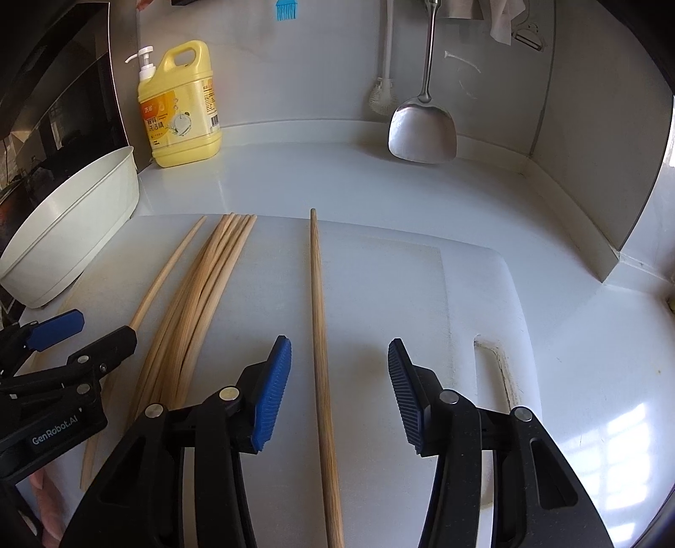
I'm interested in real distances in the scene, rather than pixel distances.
How far are the spot at pixel (x=435, y=448) and the spot at pixel (x=428, y=414) from each other?
=> Roughly 0.5 in.
depth of the spot at pixel (x=257, y=277)
=> About 6.4 in.
I need to know which is nearer the camera, the spot at pixel (x=277, y=318) or the spot at pixel (x=383, y=394).
=> It looks like the spot at pixel (x=383, y=394) is nearer.
Compare the spot at pixel (x=416, y=119) with the spot at pixel (x=458, y=382): which one is closer to the camera?
=> The spot at pixel (x=458, y=382) sits closer.
Could you estimate how far the spot at pixel (x=428, y=414) is from the camera?
=> The camera is 2.7 in from the spot at pixel (x=428, y=414).
how far between the spot at pixel (x=458, y=382) and the spot at pixel (x=277, y=318)
=> Estimated: 4.1 in.
